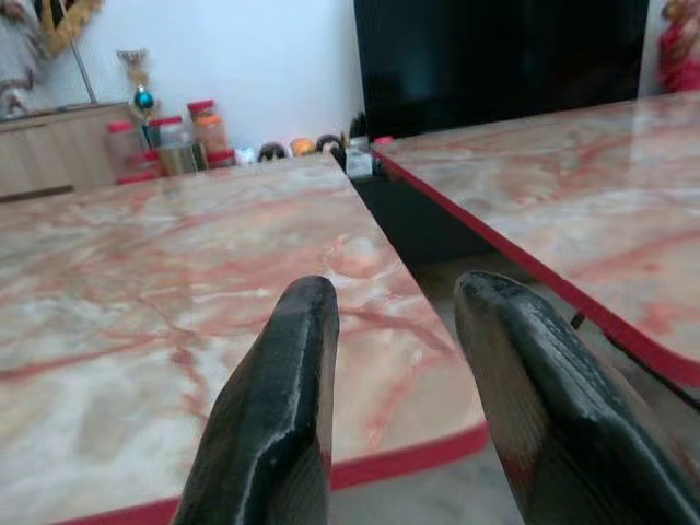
- the point at (444, 427) depth: 0.22 m
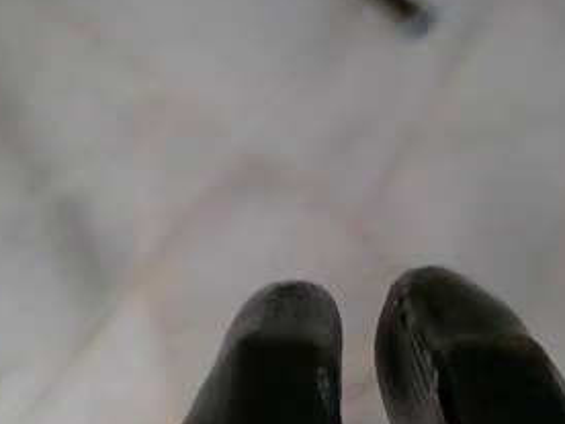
- the point at (256, 238) depth: 0.69 m
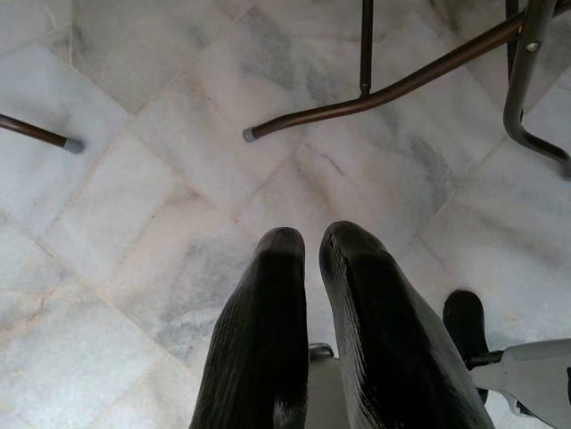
- the point at (285, 122) depth: 0.64 m
